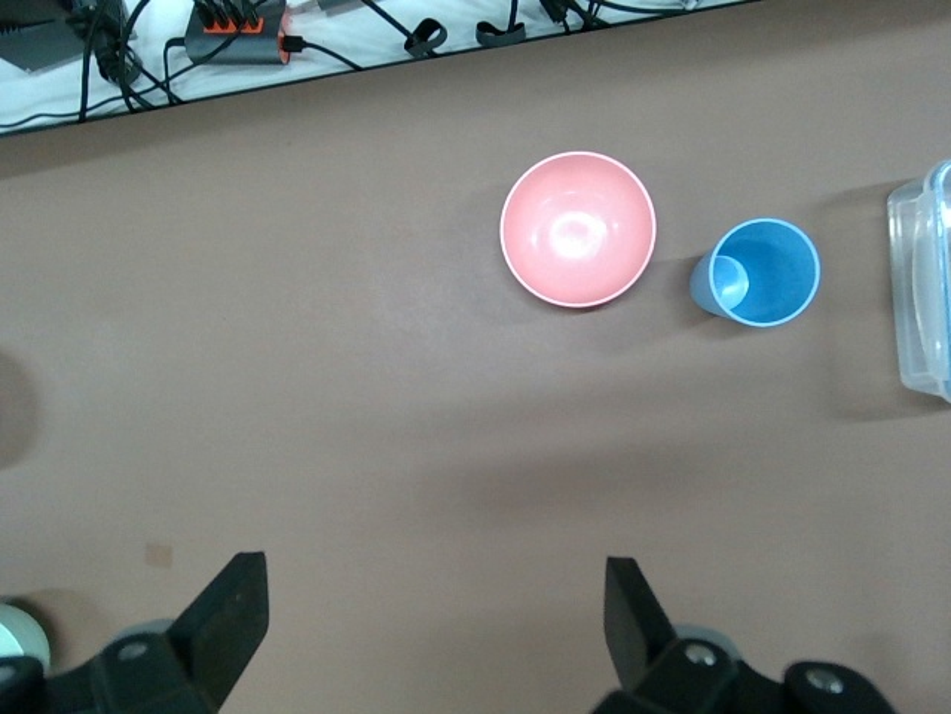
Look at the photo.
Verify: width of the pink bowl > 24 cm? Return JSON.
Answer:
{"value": false}
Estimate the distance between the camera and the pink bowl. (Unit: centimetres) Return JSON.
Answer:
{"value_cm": 54.3}
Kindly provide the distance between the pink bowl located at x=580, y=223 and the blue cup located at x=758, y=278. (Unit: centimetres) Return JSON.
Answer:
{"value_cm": 17.1}
